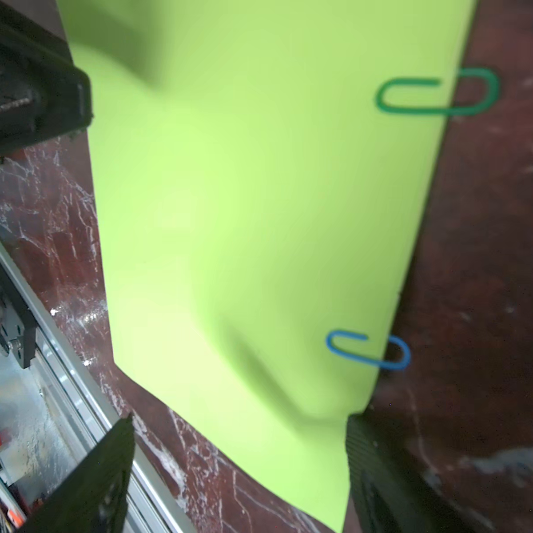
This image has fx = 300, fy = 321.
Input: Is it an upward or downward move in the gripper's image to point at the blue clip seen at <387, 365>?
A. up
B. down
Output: A
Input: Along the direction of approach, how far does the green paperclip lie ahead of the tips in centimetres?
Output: 0.8 cm
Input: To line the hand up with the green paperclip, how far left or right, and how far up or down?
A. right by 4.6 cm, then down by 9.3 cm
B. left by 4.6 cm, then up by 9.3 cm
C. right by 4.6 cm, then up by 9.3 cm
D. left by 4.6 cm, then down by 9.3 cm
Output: C
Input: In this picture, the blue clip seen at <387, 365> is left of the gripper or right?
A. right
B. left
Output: A
